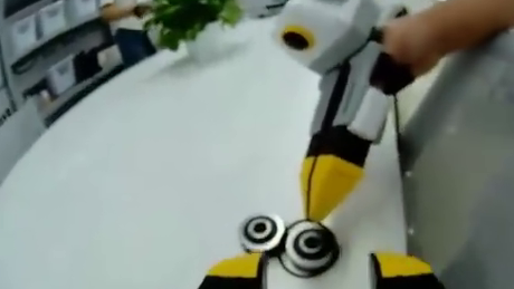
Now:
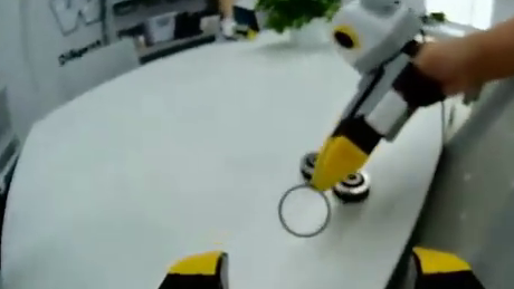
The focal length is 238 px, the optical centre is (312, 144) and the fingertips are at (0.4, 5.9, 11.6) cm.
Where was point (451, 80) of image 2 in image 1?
[420, 61]
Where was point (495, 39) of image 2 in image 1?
[459, 8]
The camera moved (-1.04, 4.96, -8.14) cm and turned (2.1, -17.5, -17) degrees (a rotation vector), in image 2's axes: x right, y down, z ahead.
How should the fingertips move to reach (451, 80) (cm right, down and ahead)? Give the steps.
Match in image 1: (420, 61)
Lens distortion: too large to triangulate
Depth by eye: about 19.8 cm
Right of the camera: about 13.7 cm
Down from the camera: about -6.2 cm
From the fingertips = (right, down, depth) - fingertips = (13.7, -6.2, 19.8) - (0.4, 5.9, 11.6) = (13.3, -12.1, 8.2) cm
Between the fingers? no
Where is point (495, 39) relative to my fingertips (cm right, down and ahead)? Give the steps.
Match in image 1: (459, 8)
Lens distortion: large, but it has little effect on this depth
Without the rotation = (459, 8) rotated by (-2.1, 17.5, 17) degrees = (631, 53)
Disparity in x = 631 - 495 = 136 px
Pixels from centre = 631 - 312 = 319 px
Depth = (focal length * move right - pixels from centre * move ahead) / disparity = (238 * (-1.04) - 319 * (-8.14)) / 136 = (-247.52 - (-2596.66)) / 136 = 2349.14 / 136 = 17.3 cm
Right of the camera: about 18.9 cm
Down from the camera: about -10.8 cm
From the fingertips = (right, down, depth) - fingertips = (18.9, -10.8, 17.3) - (0.4, 5.9, 11.6) = (18.5, -16.7, 5.7) cm
Between the fingers? no
